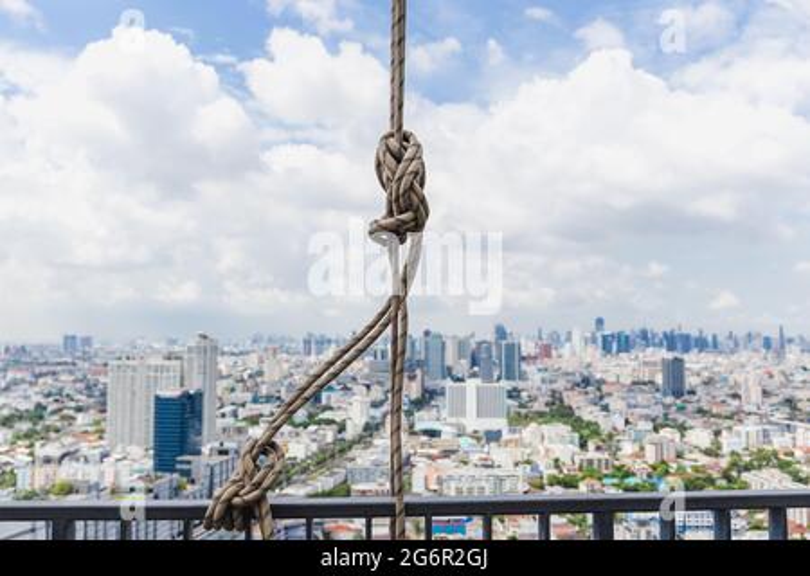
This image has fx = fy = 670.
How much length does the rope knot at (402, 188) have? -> Roughly 10.5 cm at its longest.
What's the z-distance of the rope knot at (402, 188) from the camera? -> Close to 62.4 cm.
